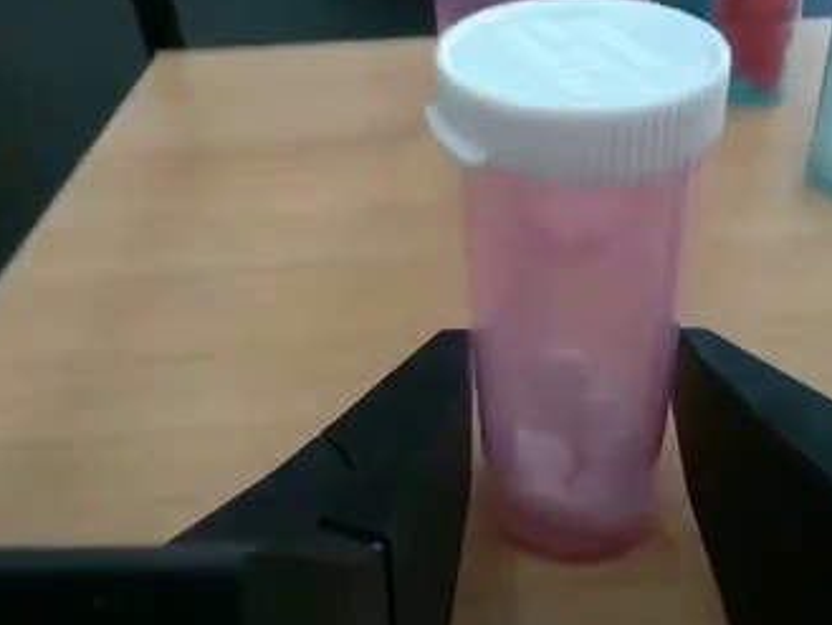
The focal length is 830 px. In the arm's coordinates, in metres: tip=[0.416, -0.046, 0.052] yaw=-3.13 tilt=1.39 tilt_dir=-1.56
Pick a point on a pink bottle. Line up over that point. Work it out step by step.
Pink bottle: at (577, 264)
Going straight down, the gripper lands at: (594, 371)
Gap right in the picture ~ -0.004 m
Gap up in the picture ~ -0.020 m, after correcting for the viewing angle (in raw pixels, the point is above the landing spot)
Picture right, in the arm's axes = (cos(yaw), sin(yaw)) = (cos(-3.13), sin(-3.13)) = (-1.000, -0.012)
Picture up, in the arm's axes = (-sin(yaw), cos(yaw)) = (0.012, -1.000)
Move = gap right * picture right + gap up * picture up = -0.004 * (-1.000, -0.012) + (-0.020) * (0.012, -1.000) = (0.004, 0.020) m
Goal = tip + move = (0.416, -0.046) + (0.004, 0.020) = (0.420, -0.026) m
Distance to move = sqrt(0.004**2 + 0.020**2) = 0.02040 m
Lined up to begin with (within 0.02 m)? 0.02040 >= 0.02, so no
